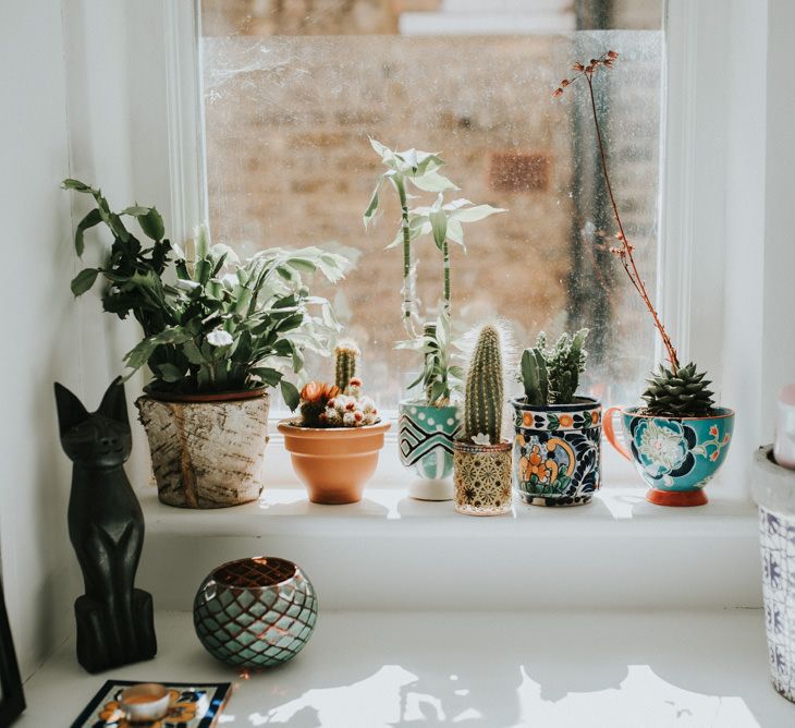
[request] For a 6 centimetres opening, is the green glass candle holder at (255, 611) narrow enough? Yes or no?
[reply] no
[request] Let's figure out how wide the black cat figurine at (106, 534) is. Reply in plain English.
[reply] I'd estimate 6.7 centimetres.
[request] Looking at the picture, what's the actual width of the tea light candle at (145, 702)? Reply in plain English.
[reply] Probably around 4.0 centimetres.
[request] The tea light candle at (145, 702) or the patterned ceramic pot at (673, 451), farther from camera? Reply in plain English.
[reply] Looks like the patterned ceramic pot.
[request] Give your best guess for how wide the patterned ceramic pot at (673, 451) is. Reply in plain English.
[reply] Around 12.0 centimetres, I'd say.
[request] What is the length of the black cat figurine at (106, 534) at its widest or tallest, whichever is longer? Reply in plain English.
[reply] It comes to about 25.0 centimetres.
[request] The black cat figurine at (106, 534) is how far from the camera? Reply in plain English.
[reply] Depth: 119.7 centimetres.
